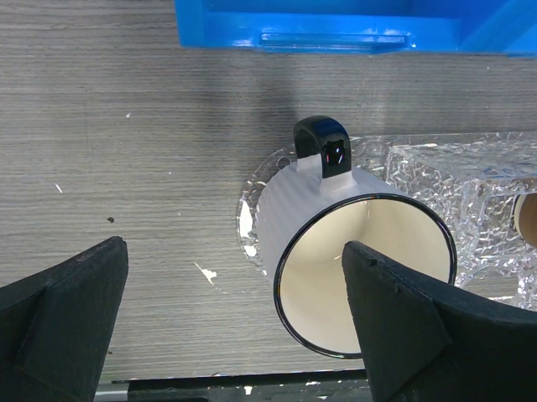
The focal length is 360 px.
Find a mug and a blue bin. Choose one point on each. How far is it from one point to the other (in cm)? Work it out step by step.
Mug: at (327, 205), depth ≈ 15.8 cm
Blue bin: at (513, 27), depth ≈ 16.7 cm
Difference across the image ≈ 12.2 cm
Depth difference = 16.7 - 15.8 = 0.9 cm
Distance = √(difference across the image² + depth difference²) = √(12.2² + 0.9²) = 12.2 cm
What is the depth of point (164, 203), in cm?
25.4
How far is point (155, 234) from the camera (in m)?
0.26
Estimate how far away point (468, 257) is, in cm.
18.7
